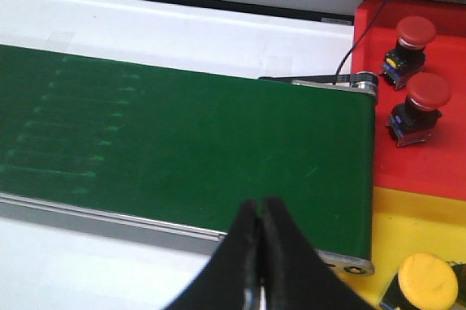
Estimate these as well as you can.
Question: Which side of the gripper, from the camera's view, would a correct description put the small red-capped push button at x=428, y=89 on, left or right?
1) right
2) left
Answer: 1

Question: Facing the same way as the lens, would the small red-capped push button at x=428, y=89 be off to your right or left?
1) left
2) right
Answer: 2

